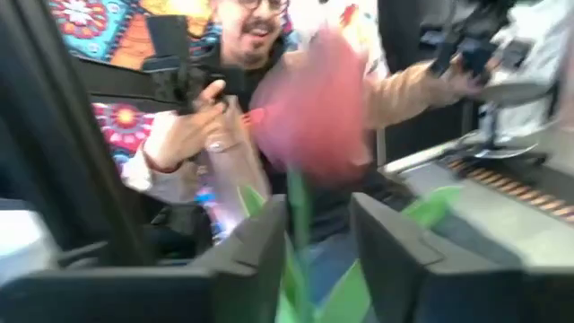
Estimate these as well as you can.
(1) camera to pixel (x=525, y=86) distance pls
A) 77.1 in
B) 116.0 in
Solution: A
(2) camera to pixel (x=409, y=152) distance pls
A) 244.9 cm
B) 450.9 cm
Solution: A
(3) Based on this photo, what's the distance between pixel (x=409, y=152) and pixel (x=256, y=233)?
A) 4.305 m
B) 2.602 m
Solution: B
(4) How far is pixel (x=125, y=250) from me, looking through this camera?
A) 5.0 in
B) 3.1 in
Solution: A
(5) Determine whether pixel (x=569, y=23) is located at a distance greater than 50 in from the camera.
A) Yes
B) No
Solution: A
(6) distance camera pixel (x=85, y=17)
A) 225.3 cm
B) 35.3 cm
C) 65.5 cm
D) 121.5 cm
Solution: D
